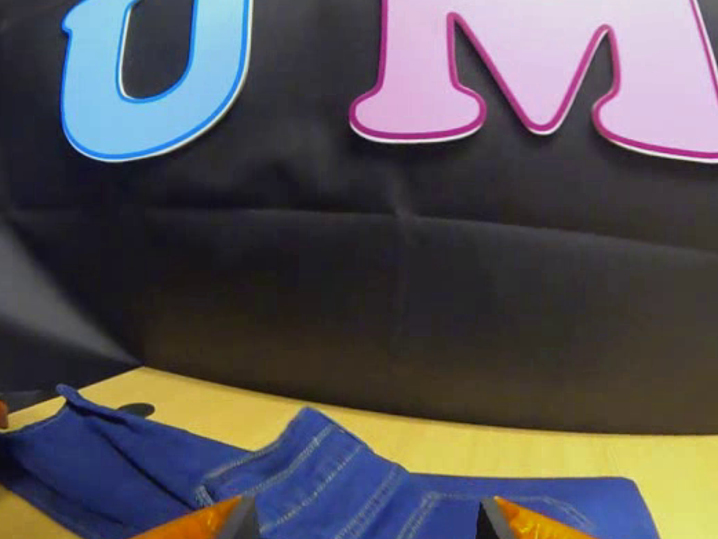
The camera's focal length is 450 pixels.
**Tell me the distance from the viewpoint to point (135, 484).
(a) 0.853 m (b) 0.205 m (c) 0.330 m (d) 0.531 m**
(c) 0.330 m

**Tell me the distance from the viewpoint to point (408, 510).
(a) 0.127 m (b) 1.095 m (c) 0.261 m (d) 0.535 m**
(c) 0.261 m

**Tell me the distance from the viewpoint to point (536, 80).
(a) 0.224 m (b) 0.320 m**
(b) 0.320 m

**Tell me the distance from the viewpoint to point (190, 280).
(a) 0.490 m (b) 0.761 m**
(a) 0.490 m

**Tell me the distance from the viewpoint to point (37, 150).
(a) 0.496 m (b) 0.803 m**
(a) 0.496 m

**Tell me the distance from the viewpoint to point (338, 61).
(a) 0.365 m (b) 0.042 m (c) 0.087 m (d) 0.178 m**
(a) 0.365 m

